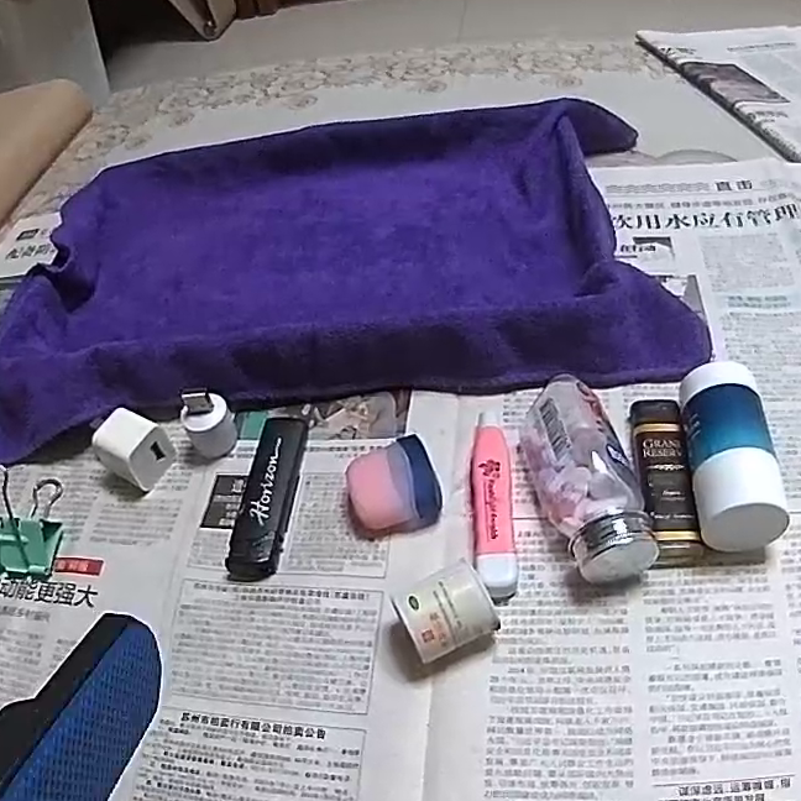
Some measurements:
Going by the picture, should the blue-white bottle at (732,455) be shifted right or left to make it more off-centre?
right

If this photo were printed as a transparency, would the blue-white bottle at (732,455) appear on the right or left when viewed face-up?
right

Sweeping your gaze from the left side of the picture, which of the white charger plug or the pink-blue capsule at (392,486) would you notice later?
the pink-blue capsule

Which side of centre would the green binder clip appear on in a copy of this photo wrongly mirrored left-to-right twice, right or left?
left

